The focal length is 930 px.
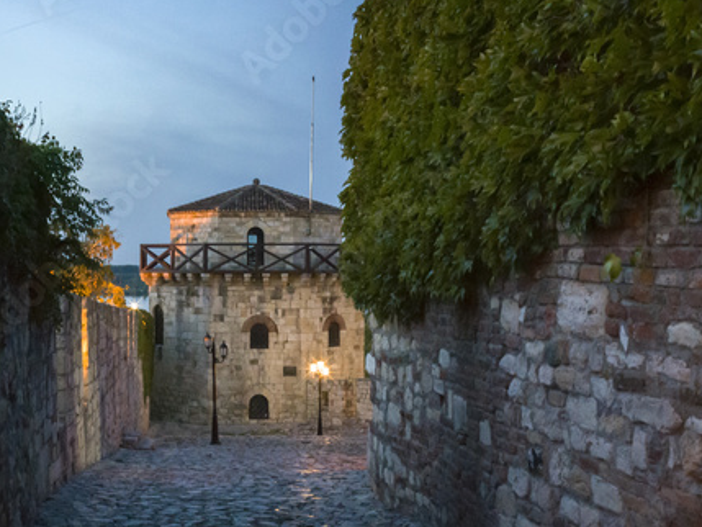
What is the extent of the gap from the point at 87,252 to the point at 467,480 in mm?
3397

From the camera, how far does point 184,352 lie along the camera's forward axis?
1166 inches

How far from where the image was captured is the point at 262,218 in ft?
114

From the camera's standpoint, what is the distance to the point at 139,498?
8.73 meters

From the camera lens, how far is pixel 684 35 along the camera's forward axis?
4.07 m

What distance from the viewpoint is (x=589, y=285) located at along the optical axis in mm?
5264

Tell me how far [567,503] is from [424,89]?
3609 millimetres

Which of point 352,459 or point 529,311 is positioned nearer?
point 529,311

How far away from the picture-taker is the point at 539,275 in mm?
5886

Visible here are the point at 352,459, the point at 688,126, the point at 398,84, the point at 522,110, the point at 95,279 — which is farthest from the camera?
the point at 352,459

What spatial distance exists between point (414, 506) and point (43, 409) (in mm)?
3376

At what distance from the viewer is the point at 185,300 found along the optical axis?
29.8 metres

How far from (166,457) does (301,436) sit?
8.42 metres

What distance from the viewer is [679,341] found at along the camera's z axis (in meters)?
4.44

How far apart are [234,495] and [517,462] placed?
3.95 m

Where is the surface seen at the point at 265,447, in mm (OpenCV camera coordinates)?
(-1524, 3269, 16286)

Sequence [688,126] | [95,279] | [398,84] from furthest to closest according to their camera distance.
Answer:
[95,279] > [398,84] > [688,126]

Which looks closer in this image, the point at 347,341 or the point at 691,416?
the point at 691,416

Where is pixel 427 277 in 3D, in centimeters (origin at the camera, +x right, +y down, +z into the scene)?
(58, 12, 752)

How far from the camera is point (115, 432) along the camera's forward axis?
595 inches

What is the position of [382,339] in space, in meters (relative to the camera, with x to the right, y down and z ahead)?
(0.29, 0.80, 9.71)

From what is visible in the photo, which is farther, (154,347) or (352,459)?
(154,347)

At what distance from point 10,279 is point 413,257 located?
3.24 m
